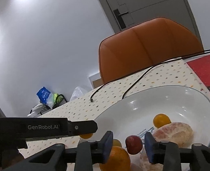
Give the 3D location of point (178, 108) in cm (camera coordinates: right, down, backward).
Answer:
(11.1, 3.4, -20.9)

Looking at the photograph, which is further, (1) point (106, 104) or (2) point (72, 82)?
(2) point (72, 82)

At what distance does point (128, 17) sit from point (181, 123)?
149.8 cm

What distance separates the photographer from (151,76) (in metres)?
0.40

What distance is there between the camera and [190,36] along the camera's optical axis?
55.5 centimetres

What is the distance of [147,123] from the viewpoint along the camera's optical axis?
234 millimetres

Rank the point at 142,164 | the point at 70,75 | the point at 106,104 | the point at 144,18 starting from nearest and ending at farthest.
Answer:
the point at 142,164, the point at 106,104, the point at 144,18, the point at 70,75

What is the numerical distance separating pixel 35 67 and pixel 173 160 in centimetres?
214.3

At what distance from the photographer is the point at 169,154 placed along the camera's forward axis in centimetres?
7.2

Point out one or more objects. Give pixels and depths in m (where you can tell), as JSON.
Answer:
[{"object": "plate", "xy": [164, 102], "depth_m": 0.236}, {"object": "small orange fruit", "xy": [161, 119], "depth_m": 0.198}, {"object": "dark red fruit", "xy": [133, 144]}]

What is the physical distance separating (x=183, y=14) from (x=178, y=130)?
5.136ft

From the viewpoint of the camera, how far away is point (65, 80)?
191.7 cm

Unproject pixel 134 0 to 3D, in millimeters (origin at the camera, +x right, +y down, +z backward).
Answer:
(272, -884, -1373)

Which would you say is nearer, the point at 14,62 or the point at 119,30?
the point at 119,30

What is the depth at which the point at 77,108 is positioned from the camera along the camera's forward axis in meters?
0.48

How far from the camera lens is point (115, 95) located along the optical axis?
420 millimetres

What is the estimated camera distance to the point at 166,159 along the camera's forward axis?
0.07 m

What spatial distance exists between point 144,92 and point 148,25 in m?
0.48
